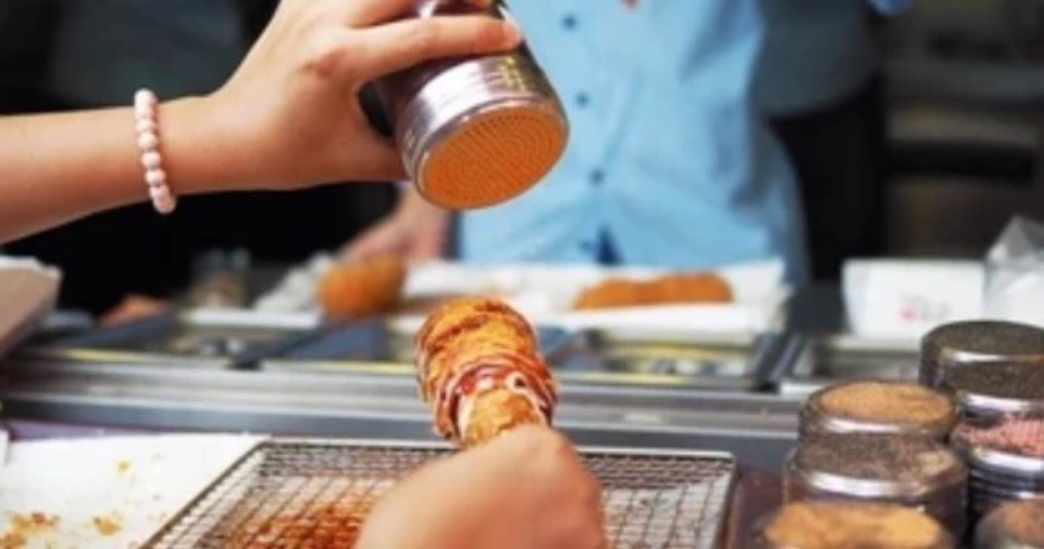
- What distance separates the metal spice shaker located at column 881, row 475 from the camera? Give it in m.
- approximately 1.179 m
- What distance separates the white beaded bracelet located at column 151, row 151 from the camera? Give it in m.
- approximately 1.292 m
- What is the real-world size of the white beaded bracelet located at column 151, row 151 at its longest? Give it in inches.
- approximately 2.3 in
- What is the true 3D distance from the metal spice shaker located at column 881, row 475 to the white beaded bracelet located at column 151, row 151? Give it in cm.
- approximately 36.4 cm
